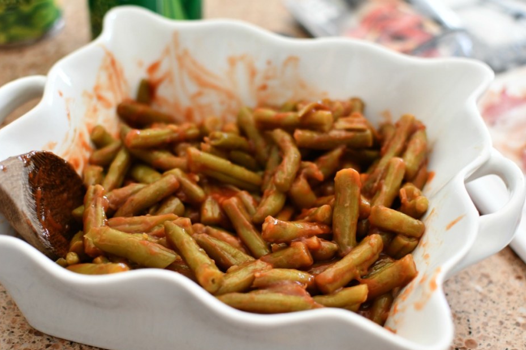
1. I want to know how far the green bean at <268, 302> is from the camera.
387 millimetres.
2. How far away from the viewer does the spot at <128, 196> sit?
468 millimetres.
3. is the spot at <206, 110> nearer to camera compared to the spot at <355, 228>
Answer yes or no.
No.
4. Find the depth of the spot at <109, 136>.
511 millimetres.
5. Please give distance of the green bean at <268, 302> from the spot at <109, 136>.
173 millimetres.
